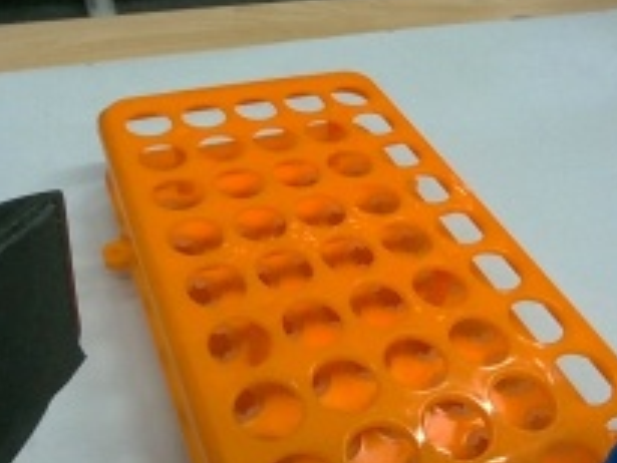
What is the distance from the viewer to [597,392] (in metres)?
0.219

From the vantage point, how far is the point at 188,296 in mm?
200

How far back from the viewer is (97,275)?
0.265 metres

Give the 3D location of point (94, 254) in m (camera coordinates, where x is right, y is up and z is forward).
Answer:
(-0.087, -0.009, 0.273)

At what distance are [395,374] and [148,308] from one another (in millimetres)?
81

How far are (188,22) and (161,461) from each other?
34.0cm

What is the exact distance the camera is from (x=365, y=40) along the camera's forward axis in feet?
1.413

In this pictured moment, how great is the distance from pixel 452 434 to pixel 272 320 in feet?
0.196

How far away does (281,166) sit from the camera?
0.251m

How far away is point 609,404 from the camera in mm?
186

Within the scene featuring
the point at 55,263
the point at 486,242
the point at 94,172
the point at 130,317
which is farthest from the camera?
the point at 94,172

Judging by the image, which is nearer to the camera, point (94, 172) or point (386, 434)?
point (386, 434)

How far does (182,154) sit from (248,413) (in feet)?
0.364

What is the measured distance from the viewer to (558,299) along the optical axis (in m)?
0.212

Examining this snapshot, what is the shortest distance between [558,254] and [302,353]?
0.163m

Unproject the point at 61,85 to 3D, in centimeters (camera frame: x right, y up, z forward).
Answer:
(-13.5, 8.0, 35.8)

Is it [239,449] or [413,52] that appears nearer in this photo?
[239,449]

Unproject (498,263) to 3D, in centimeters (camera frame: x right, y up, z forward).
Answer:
(7.5, -1.2, 25.8)

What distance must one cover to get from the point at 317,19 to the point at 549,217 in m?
0.260

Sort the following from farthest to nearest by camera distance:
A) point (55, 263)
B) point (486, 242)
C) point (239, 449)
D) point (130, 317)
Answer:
1. point (130, 317)
2. point (486, 242)
3. point (239, 449)
4. point (55, 263)

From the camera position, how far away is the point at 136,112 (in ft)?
0.868

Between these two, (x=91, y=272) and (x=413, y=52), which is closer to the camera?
(x=91, y=272)

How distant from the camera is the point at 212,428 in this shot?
0.170 meters
